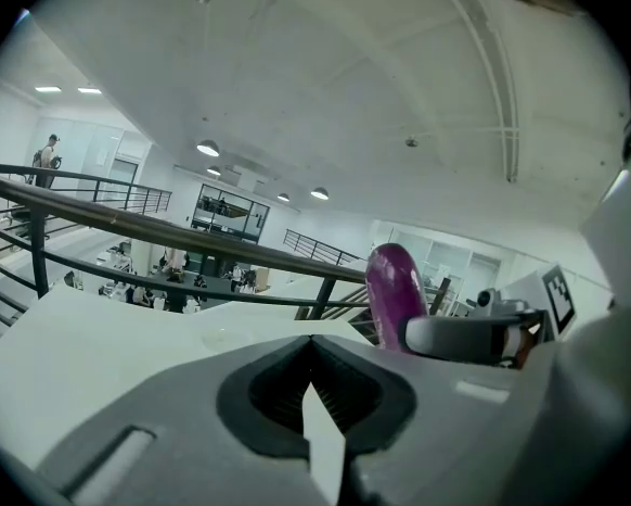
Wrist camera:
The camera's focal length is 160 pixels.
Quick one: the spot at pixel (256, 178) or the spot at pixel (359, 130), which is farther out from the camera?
spot at pixel (256, 178)
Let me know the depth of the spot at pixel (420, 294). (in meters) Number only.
0.12
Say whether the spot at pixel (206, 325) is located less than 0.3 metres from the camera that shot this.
no
